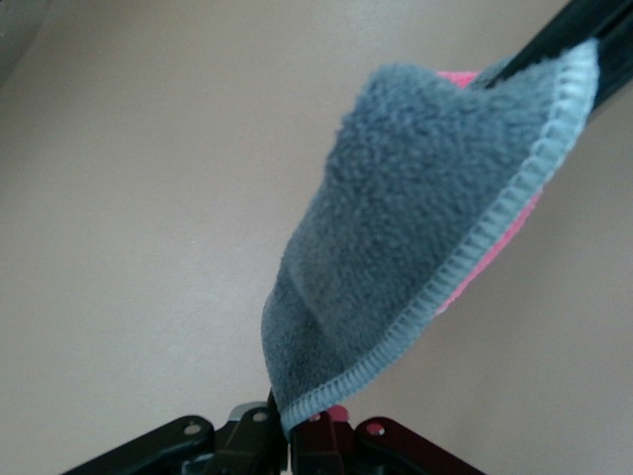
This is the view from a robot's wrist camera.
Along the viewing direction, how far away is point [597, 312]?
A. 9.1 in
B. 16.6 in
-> B. 16.6 in
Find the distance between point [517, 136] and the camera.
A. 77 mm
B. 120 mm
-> A. 77 mm
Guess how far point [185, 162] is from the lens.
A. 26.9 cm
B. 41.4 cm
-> B. 41.4 cm
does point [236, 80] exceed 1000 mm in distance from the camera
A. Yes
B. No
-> B. No
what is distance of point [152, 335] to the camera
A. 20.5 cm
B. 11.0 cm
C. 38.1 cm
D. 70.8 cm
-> C. 38.1 cm
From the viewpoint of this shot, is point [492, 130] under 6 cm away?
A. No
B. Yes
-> A. No
